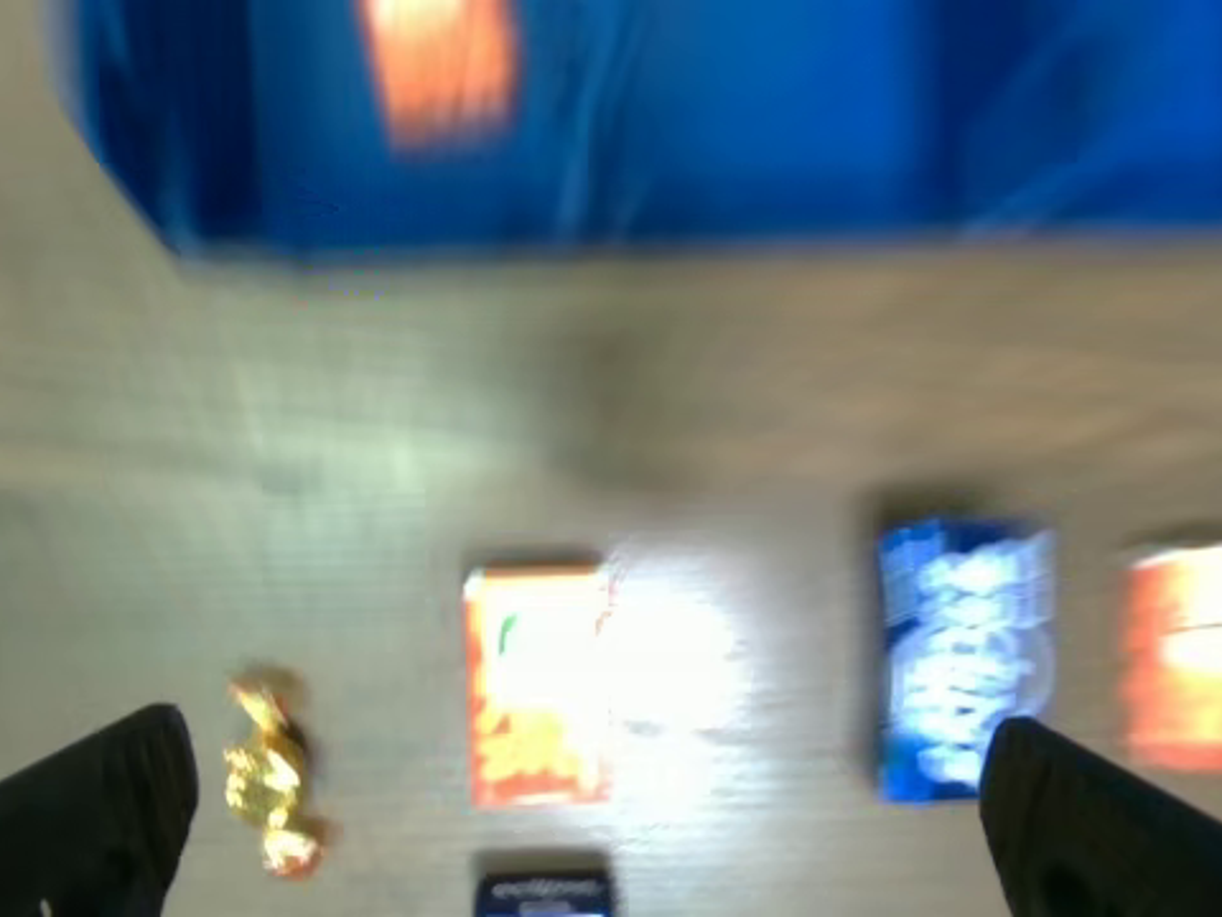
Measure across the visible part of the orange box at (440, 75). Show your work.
Physical span ~ 4.1 cm
Edges: (372, 75), (518, 75)
Span in pixels = 518 - 372 = 146 px
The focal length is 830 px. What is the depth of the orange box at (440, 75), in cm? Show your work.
Distance from the camera = focal length * physical span / span in pixels = 830 * 4.1 / 146 = 23.3 cm
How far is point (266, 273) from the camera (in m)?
0.235
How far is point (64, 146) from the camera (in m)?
0.230
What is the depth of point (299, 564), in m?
0.238
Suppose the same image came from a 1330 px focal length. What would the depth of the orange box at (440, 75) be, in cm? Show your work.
Distance from the camera = focal length * physical span / span in pixels = 1330 * 4.1 / 146 = 37.3 cm
